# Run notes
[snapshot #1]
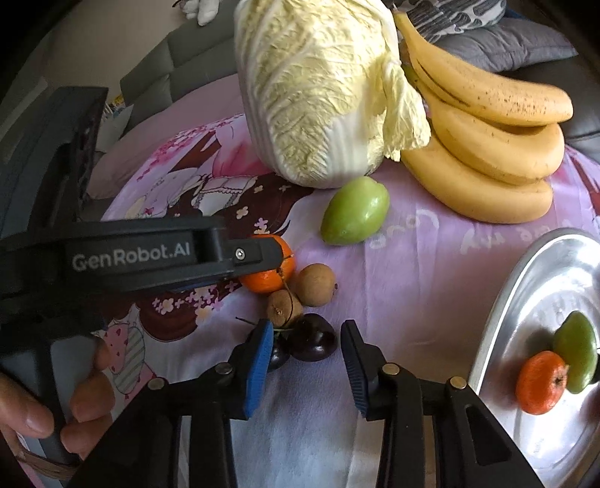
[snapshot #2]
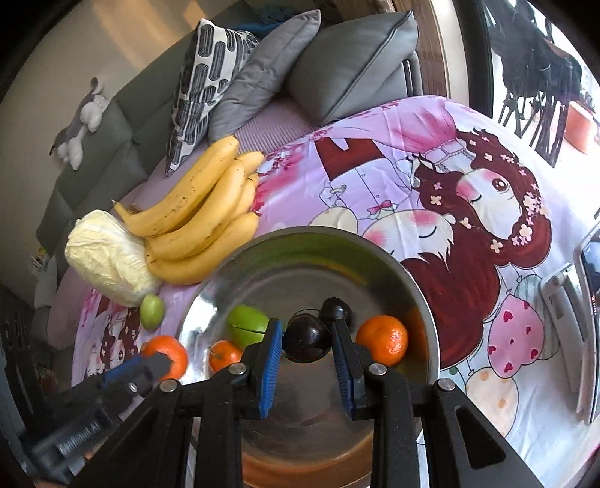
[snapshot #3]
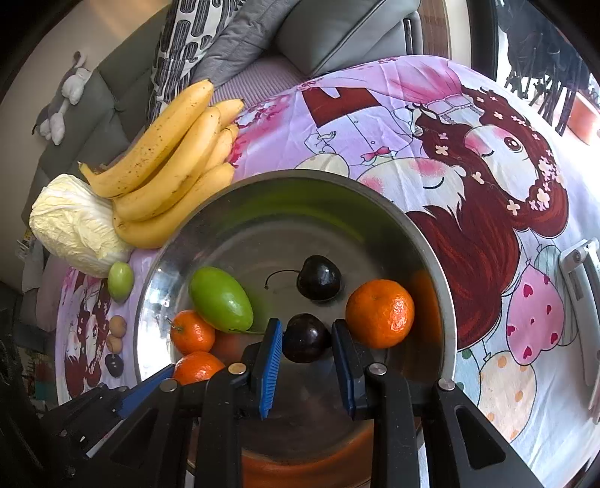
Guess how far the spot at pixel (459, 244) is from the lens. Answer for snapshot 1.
13.2 cm

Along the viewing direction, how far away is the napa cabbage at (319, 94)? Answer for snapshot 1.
9.3 cm

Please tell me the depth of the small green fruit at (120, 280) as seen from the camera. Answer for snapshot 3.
21.6 cm

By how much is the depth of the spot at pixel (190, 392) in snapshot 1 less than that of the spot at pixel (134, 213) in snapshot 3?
12.7 cm

